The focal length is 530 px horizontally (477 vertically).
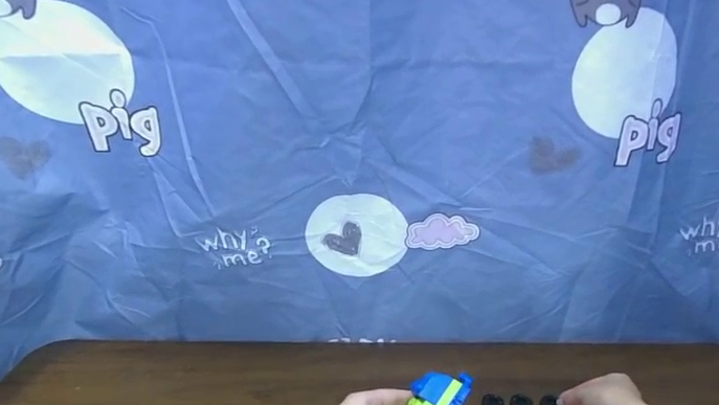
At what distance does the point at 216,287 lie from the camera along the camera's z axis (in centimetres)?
68.3

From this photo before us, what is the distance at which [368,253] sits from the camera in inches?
25.90

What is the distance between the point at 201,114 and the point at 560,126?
0.377m

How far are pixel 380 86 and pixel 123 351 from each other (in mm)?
518

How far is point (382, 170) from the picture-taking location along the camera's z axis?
605mm

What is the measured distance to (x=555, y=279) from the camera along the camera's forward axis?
0.669 m

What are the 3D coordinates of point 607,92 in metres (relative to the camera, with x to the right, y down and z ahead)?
(0.255, -0.125, 0.535)

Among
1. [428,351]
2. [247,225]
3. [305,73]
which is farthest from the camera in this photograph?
[428,351]

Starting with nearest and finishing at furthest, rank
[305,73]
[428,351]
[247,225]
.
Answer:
[305,73] < [247,225] < [428,351]

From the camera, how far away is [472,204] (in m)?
0.634

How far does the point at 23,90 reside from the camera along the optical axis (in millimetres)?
621

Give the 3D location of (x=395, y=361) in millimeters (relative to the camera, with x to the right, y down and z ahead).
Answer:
(50, 248, 716)

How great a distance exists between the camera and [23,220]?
2.030 feet

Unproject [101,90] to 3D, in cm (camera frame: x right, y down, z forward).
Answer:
(-27.7, -13.2, 62.4)

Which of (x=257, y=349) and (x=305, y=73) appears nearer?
(x=305, y=73)

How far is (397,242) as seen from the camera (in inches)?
25.62

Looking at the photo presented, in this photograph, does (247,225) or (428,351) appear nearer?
(247,225)

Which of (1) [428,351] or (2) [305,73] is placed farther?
(1) [428,351]

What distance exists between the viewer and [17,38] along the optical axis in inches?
23.44

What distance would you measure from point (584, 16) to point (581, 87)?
0.073 m

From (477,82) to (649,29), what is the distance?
175 mm

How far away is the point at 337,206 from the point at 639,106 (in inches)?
13.89

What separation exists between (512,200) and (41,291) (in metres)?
0.597
